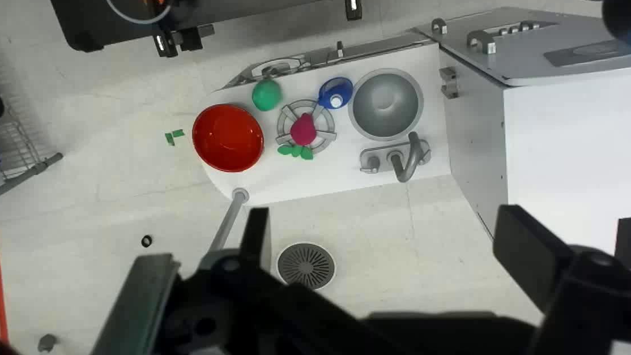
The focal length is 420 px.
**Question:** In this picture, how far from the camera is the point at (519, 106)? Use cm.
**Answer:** ~48.6 centimetres

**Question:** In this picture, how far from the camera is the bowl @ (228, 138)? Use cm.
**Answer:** ~95.7 centimetres

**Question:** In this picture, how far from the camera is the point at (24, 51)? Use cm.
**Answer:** ~140.2 centimetres

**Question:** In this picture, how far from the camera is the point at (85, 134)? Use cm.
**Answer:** ~152.5 centimetres

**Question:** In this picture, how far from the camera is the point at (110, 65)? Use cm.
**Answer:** ~140.8 centimetres

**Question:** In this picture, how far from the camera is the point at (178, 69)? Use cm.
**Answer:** ~139.6 centimetres

